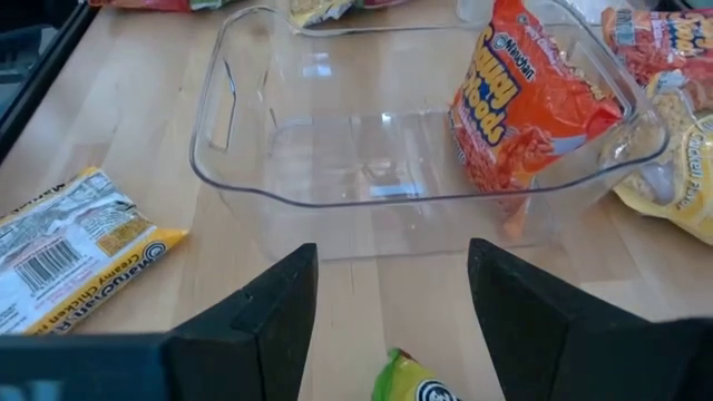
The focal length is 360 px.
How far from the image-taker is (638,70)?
13.28 inches

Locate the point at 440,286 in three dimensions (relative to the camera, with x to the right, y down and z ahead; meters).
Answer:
(0.055, 0.058, 0.239)

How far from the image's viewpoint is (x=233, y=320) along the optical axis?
62 mm

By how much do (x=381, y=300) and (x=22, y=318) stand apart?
0.210 metres

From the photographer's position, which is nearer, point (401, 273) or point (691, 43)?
point (401, 273)

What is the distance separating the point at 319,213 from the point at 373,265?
7.1cm

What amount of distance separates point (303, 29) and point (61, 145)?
0.276 meters

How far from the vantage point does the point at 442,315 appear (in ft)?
0.743

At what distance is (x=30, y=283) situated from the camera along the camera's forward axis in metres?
0.213

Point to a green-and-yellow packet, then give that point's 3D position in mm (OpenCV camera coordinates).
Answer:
(413,381), at (26, 83, 164)

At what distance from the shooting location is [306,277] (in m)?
0.088

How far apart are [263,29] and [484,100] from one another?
0.294m

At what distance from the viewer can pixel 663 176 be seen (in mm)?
258

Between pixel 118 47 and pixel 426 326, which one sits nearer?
pixel 426 326

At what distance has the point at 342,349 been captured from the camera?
213 millimetres

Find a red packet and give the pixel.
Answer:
[524, 99]

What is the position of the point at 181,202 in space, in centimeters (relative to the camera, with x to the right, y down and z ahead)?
(-14.2, 0.2, 29.1)

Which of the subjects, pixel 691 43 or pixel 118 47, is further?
pixel 118 47

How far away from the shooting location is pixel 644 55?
0.340 metres
